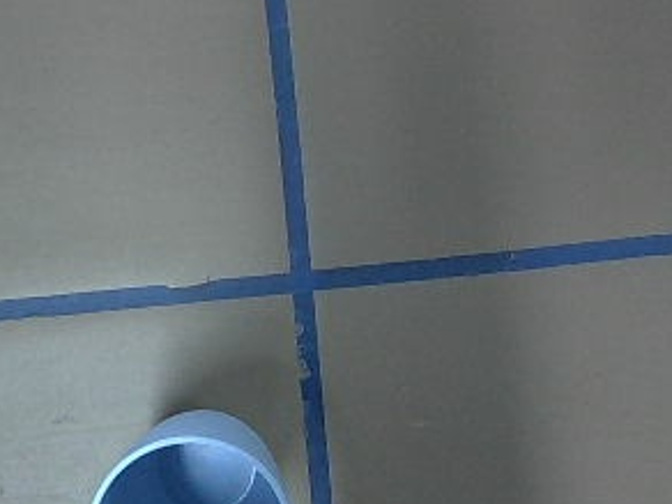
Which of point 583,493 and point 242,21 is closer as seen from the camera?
point 242,21

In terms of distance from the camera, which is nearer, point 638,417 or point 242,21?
point 242,21

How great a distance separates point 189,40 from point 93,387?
0.170 metres

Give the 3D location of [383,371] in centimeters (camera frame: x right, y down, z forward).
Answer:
(2.2, 5.7, 51.2)

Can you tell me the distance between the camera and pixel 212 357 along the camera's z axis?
0.506 meters

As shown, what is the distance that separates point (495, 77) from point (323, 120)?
8.3 centimetres

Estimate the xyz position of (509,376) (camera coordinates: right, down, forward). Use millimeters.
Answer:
(83, 59, 516)

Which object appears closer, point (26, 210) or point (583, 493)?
point (26, 210)

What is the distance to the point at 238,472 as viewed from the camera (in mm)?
512

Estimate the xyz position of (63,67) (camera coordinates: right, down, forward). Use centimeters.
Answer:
(-12.6, -8.5, 48.7)

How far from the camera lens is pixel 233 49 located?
49.1 cm

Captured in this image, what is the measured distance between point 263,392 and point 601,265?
6.75 inches

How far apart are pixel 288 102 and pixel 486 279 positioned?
0.412 ft

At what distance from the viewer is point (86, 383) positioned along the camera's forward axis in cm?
50.3

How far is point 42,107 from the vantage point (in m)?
0.488

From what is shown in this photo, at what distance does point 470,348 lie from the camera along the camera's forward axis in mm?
513

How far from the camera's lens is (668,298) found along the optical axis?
51.7cm

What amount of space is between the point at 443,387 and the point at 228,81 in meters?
0.177

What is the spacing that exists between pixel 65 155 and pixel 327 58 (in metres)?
0.130

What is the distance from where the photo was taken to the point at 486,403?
517 millimetres

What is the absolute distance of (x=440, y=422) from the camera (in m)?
0.516
